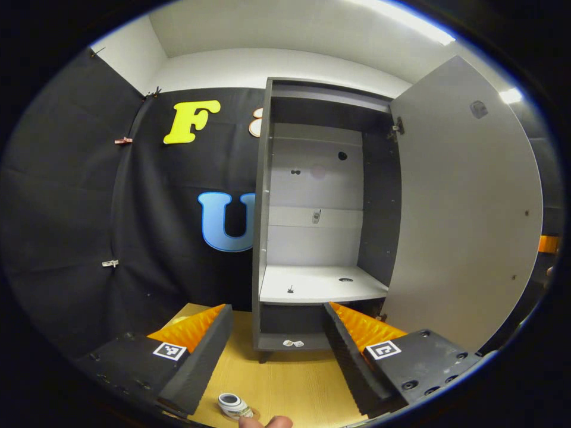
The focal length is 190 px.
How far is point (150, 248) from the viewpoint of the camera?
0.762 metres

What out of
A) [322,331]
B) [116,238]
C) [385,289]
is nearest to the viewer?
[385,289]

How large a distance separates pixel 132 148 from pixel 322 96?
3.098 feet

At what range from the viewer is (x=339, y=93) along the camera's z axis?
0.410 meters

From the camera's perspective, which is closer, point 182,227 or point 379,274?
point 379,274

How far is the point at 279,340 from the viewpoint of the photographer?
17.95 inches

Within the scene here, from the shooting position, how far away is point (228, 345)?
0.525 meters

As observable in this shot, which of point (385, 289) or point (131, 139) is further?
point (131, 139)

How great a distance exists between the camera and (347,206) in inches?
27.56

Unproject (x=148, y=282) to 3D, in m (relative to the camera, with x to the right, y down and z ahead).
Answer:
(-0.715, 0.413, 0.753)

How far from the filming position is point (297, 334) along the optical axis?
491 millimetres

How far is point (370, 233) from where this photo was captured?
0.613 m

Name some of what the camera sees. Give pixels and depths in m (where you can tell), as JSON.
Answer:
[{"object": "dark cabinet", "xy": [262, 238], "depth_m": 0.423}, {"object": "small white bottle", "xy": [233, 405]}]

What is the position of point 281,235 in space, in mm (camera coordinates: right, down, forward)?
(-14, 89, 681)

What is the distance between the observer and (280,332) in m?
0.498

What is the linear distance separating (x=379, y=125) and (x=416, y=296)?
58.2 cm

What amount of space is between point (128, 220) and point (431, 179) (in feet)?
3.849

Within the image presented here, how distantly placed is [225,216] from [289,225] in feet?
1.024
